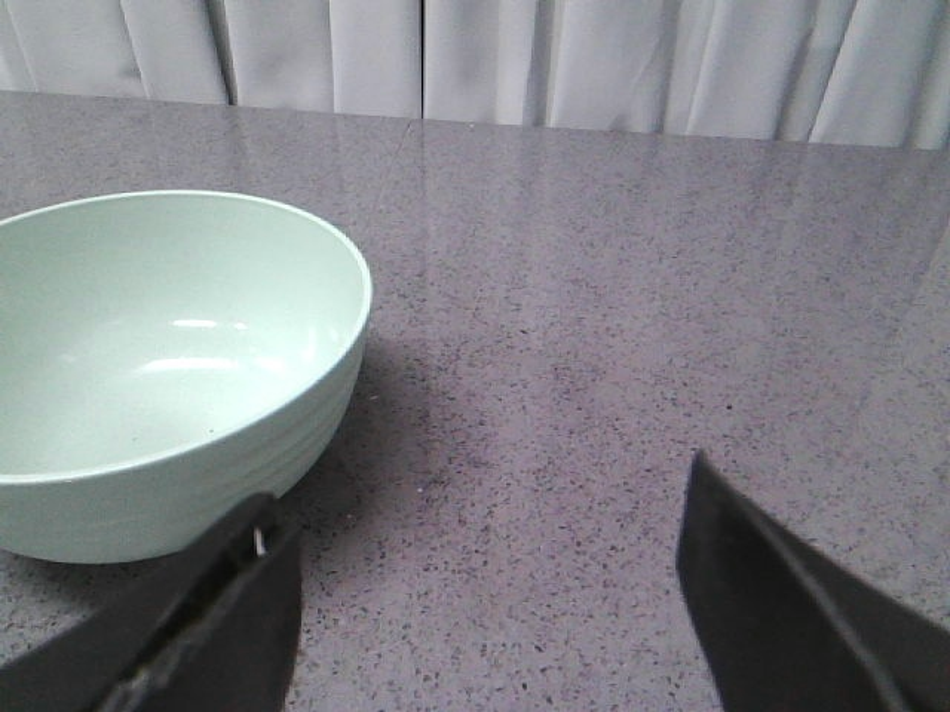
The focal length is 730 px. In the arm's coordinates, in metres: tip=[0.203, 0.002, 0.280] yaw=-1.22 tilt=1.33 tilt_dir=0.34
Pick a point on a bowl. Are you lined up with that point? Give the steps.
Bowl: at (183, 327)
Spot straight below the gripper: below the image
Error right in the image ≈ -0.157 m
Error up in the image ≈ 0.252 m
Image right, in the arm's axes = (cos(yaw), sin(yaw)) = (cos(-1.22), sin(-1.22)) = (0.344, -0.939)
Image up, in the arm's axes = (-sin(yaw), cos(yaw)) = (0.939, 0.344)
Move = error right * image right + error up * image up = -0.157 * (0.344, -0.939) + 0.252 * (0.939, 0.344) = (0.183, 0.234) m
Goal = tip + move = (0.203, 0.002) + (0.183, 0.234) = (0.386, 0.236) m
Length of the move = sqrt(0.183^2 + 0.234^2) = 0.297 m
Lined up (within 0.02 m)? 0.297 >= 0.02, so no
